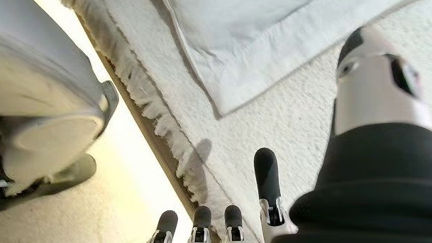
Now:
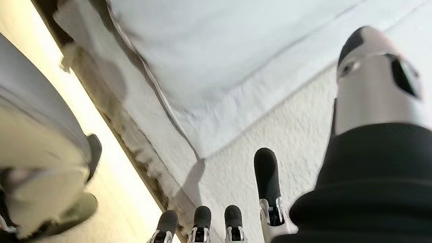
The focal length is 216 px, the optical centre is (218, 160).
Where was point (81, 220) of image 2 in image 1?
[77, 182]
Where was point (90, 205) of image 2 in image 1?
[87, 167]
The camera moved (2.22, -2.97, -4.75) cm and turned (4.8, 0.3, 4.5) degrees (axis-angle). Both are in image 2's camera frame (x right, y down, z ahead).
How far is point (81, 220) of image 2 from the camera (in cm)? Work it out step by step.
Same point in image 1: (77, 182)
Lens distortion: small
Without the rotation = (77, 182) rotated by (-4.8, -0.3, -4.5) degrees = (76, 212)
Disparity in y = 212 - 220 = -8 px, too small to triangulate
Estimated depth ≈ 40.0 cm
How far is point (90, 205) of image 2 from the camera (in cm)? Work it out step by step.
Same point in image 1: (87, 167)
Lens distortion: small
Without the rotation = (87, 167) rotated by (-4.8, -0.3, -4.5) degrees = (86, 196)
Disparity in y = 196 - 205 = -9 px, too small to triangulate
Estimated depth ≈ 40.4 cm
